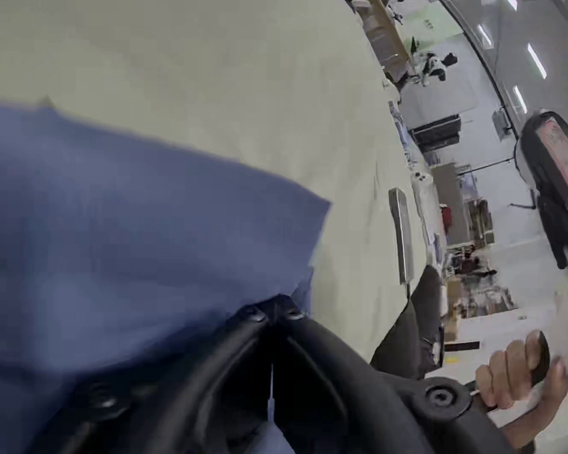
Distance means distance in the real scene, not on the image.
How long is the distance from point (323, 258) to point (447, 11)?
590.5cm

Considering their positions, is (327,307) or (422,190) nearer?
(327,307)

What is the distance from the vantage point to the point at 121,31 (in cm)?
7.2

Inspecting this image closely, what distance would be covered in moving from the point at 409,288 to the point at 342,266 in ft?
0.907

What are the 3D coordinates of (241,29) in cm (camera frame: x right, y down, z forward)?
(-3.1, -15.2, 14.3)

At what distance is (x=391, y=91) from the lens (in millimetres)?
736

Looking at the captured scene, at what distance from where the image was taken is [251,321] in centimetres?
9.5

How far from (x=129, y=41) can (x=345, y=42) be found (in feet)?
1.610

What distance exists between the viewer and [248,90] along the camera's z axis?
14.1 centimetres

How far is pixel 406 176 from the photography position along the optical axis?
21.89 inches

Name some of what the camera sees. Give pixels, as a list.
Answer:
- blue short-sleeved shirt (68, 240)

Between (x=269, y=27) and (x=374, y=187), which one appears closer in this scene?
(x=269, y=27)

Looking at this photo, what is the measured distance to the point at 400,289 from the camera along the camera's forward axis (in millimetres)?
368

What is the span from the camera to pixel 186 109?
10.3 centimetres

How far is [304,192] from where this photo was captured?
0.577 feet

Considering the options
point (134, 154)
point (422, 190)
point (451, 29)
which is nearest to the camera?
point (134, 154)

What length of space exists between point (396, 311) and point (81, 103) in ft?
1.350

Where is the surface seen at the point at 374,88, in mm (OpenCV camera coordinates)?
(225, -324, 493)
